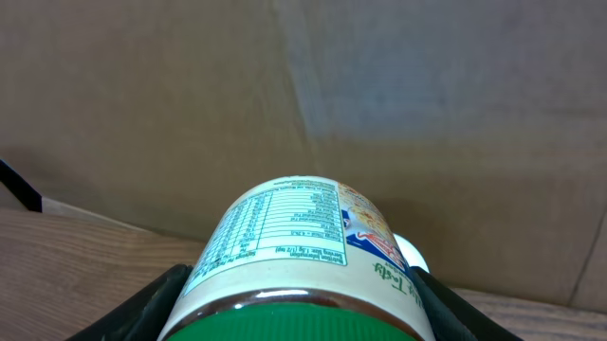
distance camera to the green lid located at column 303, row 325:
58 millimeters.
the jar located at column 296, row 241 camera range:
76 millimeters.
camera-to-point at column 340, row 306 distance:
63 millimeters.
3D dist the jar located at column 296, row 241 to the green lid located at column 303, row 325:
21 millimeters.
estimated depth of the point at column 573, row 308:
179 millimeters.
the cardboard wall located at column 303, row 95 depth:
172 millimeters.
nearest pick (the point at column 61, row 89, the point at column 508, row 46):
The point at column 508, row 46.
